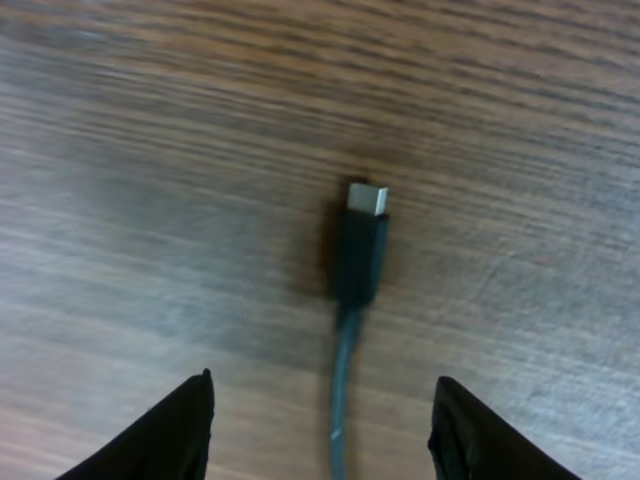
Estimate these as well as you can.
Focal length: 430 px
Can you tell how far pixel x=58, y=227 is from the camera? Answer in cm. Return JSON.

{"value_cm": 11.8}

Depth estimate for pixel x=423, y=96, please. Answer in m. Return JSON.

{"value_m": 0.094}

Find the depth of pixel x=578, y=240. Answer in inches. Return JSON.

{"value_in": 4.0}

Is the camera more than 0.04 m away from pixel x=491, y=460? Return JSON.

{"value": true}

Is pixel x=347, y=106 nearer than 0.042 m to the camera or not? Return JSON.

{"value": false}

